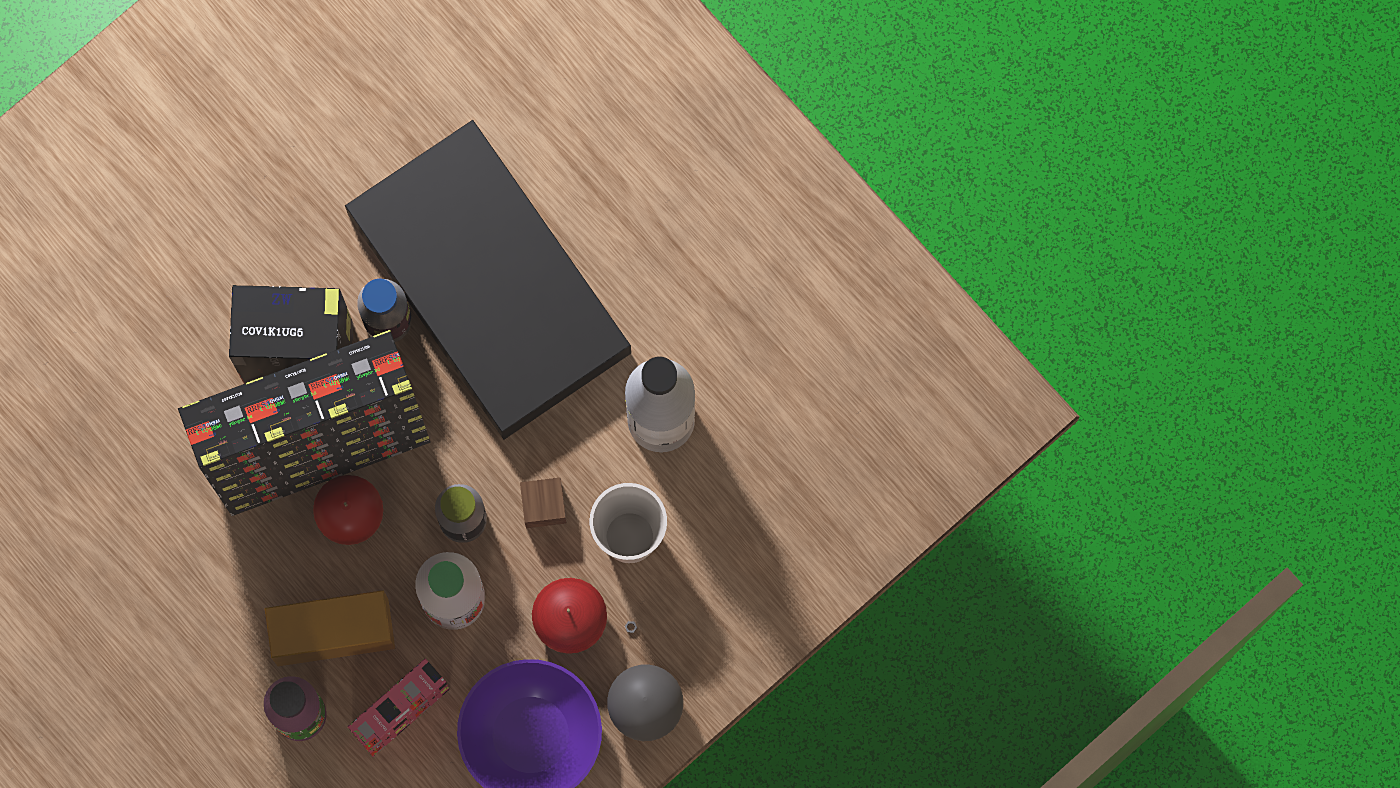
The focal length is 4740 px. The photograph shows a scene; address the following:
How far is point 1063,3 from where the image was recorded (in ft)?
16.70

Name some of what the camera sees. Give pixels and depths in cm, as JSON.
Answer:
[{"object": "cup", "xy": [628, 522], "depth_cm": 418.1}, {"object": "bottle", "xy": [295, 708], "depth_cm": 402.7}]

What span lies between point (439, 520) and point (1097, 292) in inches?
45.17

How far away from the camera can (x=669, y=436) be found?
4.12 metres

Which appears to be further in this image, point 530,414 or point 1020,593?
point 1020,593

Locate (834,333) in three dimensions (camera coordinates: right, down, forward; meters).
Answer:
(0.120, -0.054, 4.214)

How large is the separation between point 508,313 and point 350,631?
0.32 metres

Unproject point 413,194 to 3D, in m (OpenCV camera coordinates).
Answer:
(-0.254, -0.177, 4.191)

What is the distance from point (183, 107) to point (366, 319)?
0.28 meters

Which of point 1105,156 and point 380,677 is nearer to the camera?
point 380,677

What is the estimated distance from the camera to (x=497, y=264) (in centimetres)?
418.0

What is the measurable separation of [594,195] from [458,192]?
12.7 centimetres

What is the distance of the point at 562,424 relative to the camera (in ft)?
13.78

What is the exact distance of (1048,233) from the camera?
198.79 inches

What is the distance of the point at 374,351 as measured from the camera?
12.876ft

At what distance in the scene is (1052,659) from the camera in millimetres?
4972

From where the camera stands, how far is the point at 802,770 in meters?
4.95
